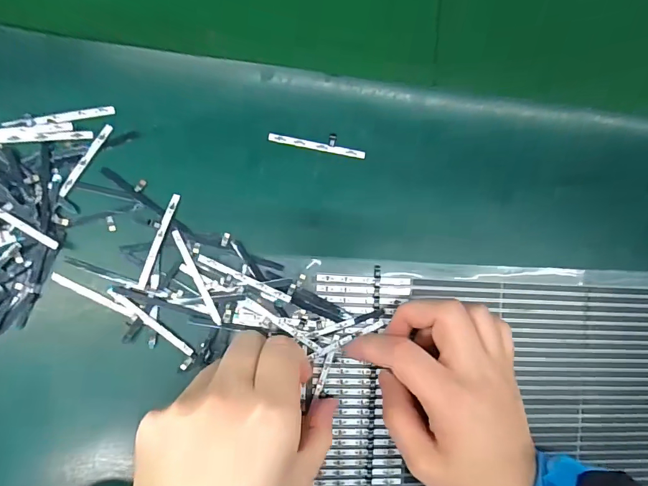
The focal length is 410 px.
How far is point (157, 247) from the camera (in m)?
0.24
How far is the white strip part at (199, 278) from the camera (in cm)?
24.3
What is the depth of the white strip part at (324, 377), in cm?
25.6
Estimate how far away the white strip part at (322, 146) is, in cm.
25.3
